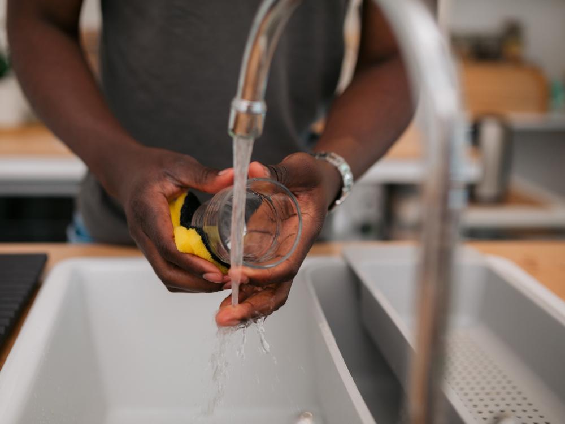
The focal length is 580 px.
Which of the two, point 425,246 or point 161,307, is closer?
point 425,246

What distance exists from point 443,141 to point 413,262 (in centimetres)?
58

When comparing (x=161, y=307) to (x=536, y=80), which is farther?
(x=536, y=80)

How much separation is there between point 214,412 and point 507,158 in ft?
4.93

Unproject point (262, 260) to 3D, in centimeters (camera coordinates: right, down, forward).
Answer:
(-2, 4, 49)

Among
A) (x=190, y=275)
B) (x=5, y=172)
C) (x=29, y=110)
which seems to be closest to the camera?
(x=190, y=275)

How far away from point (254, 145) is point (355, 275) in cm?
24

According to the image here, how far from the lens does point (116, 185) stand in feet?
2.01

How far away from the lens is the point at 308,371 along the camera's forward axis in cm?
65

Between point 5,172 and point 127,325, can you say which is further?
point 5,172

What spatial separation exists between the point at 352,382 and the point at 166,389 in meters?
0.27

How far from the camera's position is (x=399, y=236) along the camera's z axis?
188 cm

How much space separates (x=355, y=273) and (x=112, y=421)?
33 centimetres

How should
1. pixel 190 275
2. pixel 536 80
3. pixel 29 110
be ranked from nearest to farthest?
1. pixel 190 275
2. pixel 29 110
3. pixel 536 80

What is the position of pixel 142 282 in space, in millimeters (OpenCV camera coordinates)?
(-176, 89, 727)

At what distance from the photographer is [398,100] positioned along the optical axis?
0.77 m

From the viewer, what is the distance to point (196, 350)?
0.71 metres

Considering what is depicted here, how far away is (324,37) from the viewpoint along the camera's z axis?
2.79 ft

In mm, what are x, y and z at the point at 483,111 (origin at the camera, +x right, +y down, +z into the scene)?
(862, -433, 2490)

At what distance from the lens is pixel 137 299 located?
72 centimetres

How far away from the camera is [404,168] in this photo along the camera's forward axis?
1.65m

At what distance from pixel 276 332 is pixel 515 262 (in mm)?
381

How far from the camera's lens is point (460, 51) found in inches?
100
